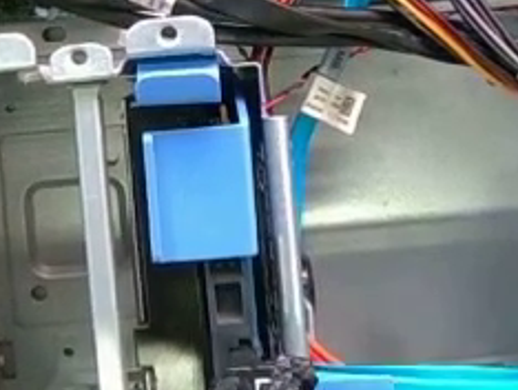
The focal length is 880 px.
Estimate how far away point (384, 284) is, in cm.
33.0
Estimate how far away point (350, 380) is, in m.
0.173
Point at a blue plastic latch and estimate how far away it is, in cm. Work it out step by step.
Position in the image: (200, 196)
Edge pixels: (195, 129), (206, 259)
Size in the image = √((206 − 195)² + (259 − 129)²) = 130 px
Real size ≈ 2.6 cm
Depth = focal length × real size / size in the image = 880 × 2.6 / 130 = 17.6 cm
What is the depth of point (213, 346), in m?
0.177
